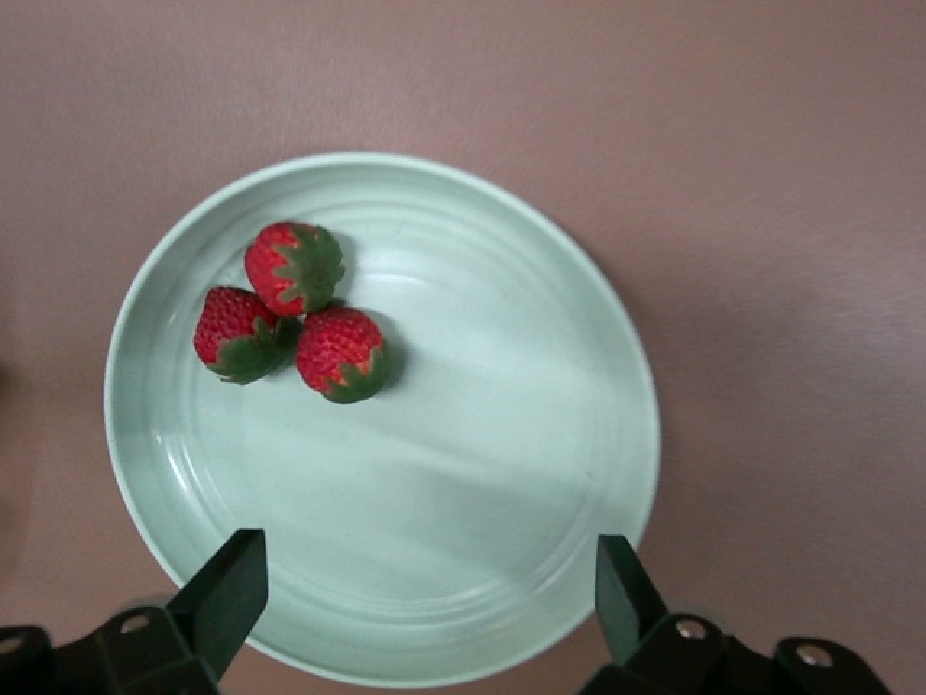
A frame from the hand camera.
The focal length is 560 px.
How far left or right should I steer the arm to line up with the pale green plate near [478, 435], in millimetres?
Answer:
About 14 mm right.
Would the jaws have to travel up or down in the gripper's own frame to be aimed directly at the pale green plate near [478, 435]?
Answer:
The gripper should go up.
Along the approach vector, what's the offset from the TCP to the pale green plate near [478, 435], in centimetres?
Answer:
5 cm from the fingertips.
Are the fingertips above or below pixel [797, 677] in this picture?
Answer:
The fingertips appear above pixel [797, 677] in the picture.
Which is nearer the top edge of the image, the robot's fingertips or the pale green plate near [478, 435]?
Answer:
The pale green plate near [478, 435] is nearer the top of the image than the robot's fingertips.
